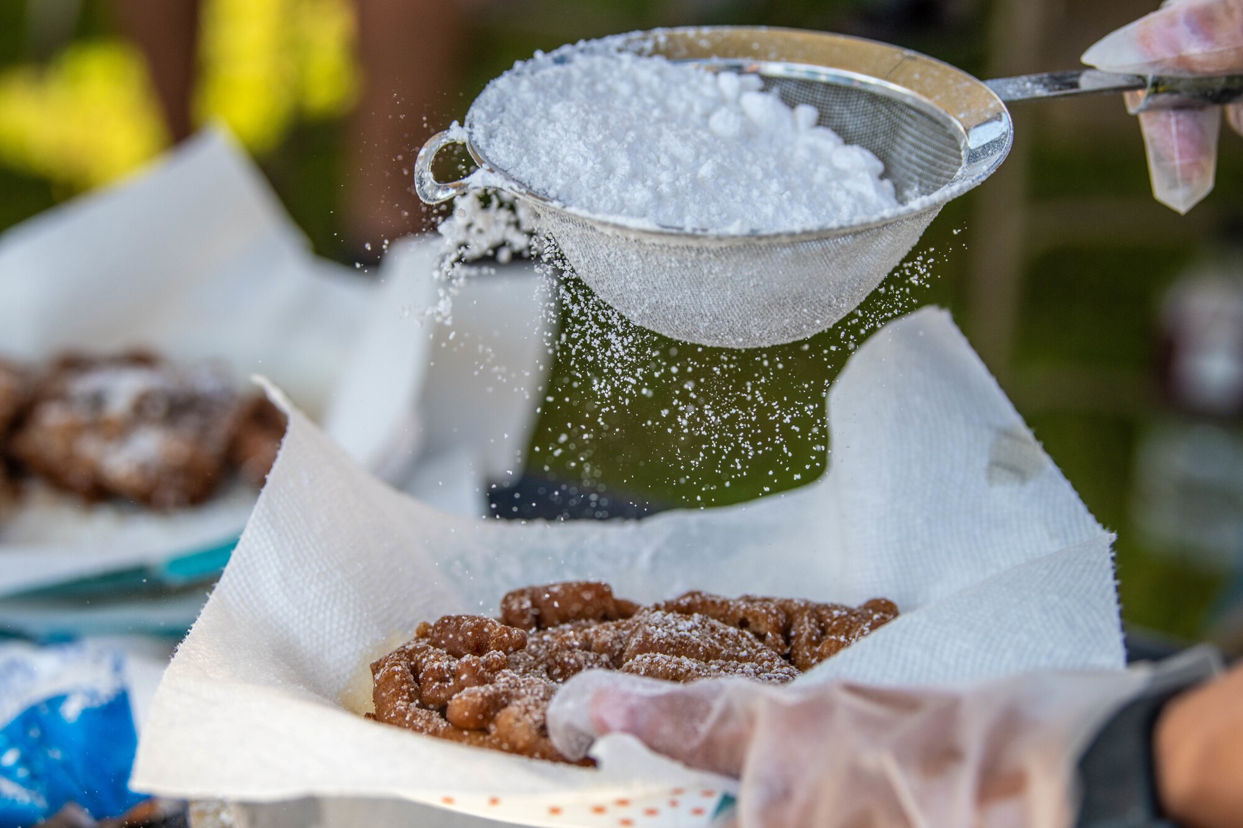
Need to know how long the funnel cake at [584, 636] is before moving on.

Based on the photo, the length of the funnel cake at [584, 636] is estimated at 13.8 cm.

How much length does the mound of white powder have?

Taking its longest dimension, the mound of white powder measures about 11.6 cm.

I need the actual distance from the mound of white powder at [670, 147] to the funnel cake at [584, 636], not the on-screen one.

Between the mound of white powder at [670, 147] and the funnel cake at [584, 636], the distance is 13.3 cm.

